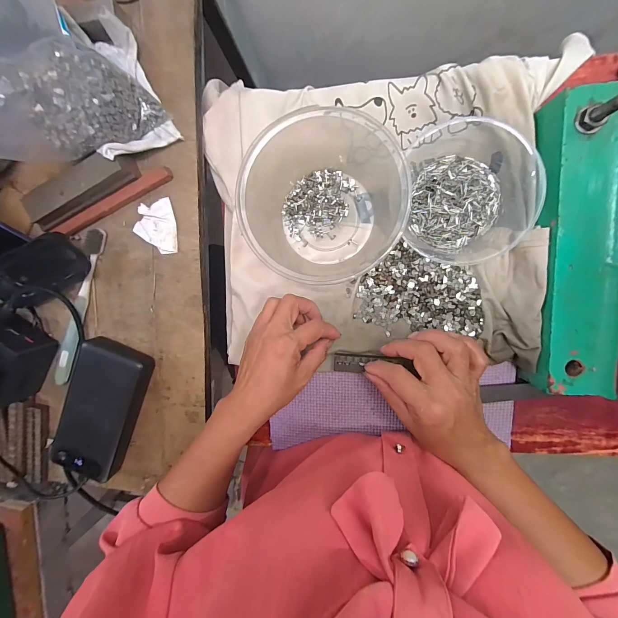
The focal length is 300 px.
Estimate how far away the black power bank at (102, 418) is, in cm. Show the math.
Edges: (121, 343), (78, 474)
Physical span ~ 15.2 cm
Span in the image = sqrt((121 - 78)**2 + (474 - 343)**2) = 138 px
Distance from the camera = focal length * physical span / span in the image = 300 * 15.2 / 138 = 33.0 cm
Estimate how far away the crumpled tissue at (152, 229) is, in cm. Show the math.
Edges: (164, 197), (164, 254)
Physical span ~ 5.9 cm
Span in the image = 254 - 197 = 57 px
Distance from the camera = focal length * physical span / span in the image = 300 * 5.9 / 57 = 31.1 cm
